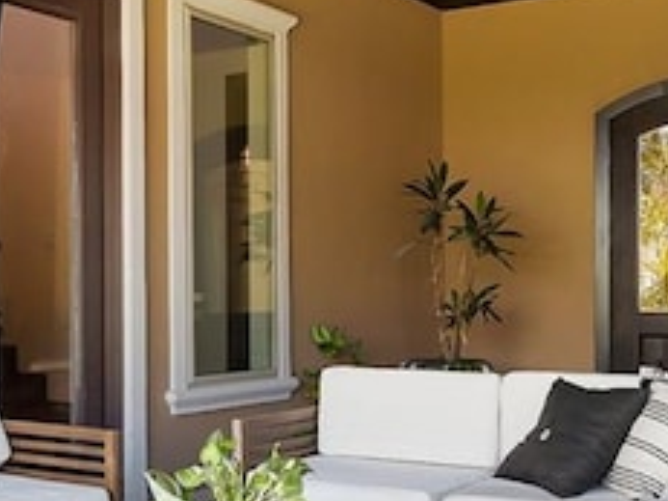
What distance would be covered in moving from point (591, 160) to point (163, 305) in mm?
3709

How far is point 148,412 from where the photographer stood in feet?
17.6

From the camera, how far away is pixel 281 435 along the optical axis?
453 centimetres

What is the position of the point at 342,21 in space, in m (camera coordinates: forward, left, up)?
(7.21, -0.03, 1.40)

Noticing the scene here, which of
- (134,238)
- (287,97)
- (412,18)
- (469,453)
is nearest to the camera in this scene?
(469,453)

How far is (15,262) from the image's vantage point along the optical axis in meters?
5.15

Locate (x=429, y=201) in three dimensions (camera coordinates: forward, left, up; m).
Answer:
(8.08, -0.63, 0.33)

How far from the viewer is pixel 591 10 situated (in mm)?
8166

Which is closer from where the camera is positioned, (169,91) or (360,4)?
(169,91)

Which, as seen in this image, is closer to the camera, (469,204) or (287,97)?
(287,97)

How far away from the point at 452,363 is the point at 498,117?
7.12 feet

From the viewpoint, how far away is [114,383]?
206 inches

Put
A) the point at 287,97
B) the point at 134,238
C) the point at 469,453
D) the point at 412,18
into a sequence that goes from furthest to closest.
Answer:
the point at 412,18
the point at 287,97
the point at 134,238
the point at 469,453

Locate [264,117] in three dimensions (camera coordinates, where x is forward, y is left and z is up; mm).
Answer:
(6460, 399, 742)

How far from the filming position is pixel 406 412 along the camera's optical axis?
15.2 ft

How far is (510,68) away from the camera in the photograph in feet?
27.4

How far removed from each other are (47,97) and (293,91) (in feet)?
5.89

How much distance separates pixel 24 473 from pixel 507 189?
4.92m

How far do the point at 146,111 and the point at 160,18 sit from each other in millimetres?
488

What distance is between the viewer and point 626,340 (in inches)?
316

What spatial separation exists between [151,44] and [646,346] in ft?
13.5

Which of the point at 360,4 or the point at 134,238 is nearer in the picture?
the point at 134,238

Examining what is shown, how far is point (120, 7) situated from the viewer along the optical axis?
537 cm
